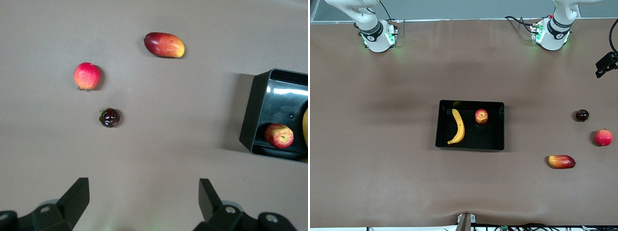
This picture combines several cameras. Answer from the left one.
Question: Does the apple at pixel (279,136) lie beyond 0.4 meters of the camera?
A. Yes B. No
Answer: A.

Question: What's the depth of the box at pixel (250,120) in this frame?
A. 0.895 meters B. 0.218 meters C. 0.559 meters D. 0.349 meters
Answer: C.

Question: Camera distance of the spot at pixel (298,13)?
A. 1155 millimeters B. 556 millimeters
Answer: B.

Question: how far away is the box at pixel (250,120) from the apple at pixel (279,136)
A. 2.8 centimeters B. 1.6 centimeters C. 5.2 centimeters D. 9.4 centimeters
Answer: D.

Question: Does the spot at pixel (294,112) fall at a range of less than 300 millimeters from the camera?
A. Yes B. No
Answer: B.

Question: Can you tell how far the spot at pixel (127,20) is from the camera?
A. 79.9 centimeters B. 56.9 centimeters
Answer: B.

